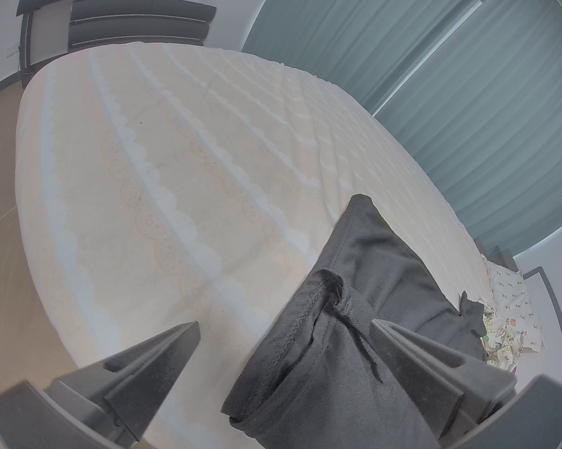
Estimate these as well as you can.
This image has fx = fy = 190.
The spot at pixel (202, 114) vs the spot at pixel (347, 73): is the first one nearer the camera? (yes/no)
Answer:
Yes
Identify whichever of the spot at pixel (137, 259) and the spot at pixel (291, 189) lies farther from the camera.
Answer:
spot at pixel (291, 189)
The spot at pixel (339, 142) is less than 80 cm from camera, true? (yes/no)
Answer:
Yes
